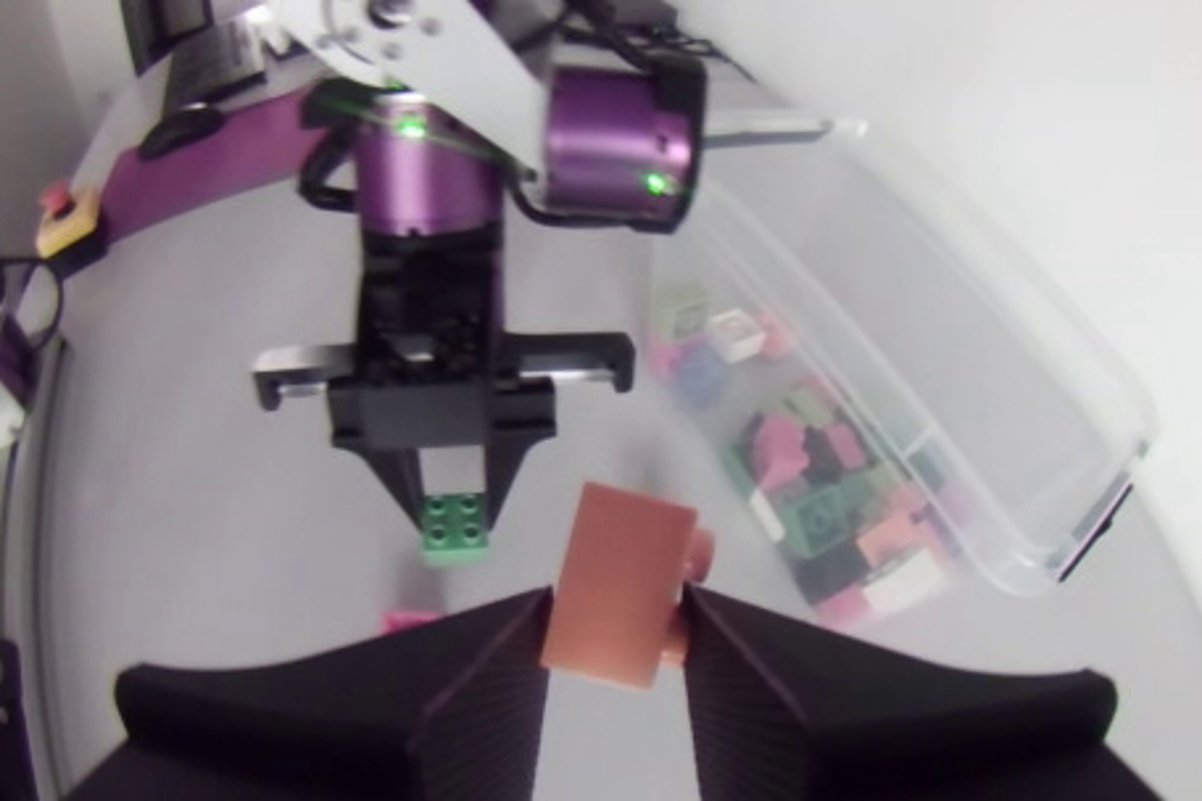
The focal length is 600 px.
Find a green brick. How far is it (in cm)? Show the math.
Location: (452, 512)
Opposite edges: (452, 497), (457, 563)
Size in pixels = √((457 − 452)² + (563 − 497)²) = 66 px
Physical size ≈ 3.2 cm
Depth = focal length × physical size / size in pixels = 600 × 3.2 / 66 = 29.1 cm
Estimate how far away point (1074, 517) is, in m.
0.195
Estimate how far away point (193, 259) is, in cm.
42.9
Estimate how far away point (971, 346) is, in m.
0.323
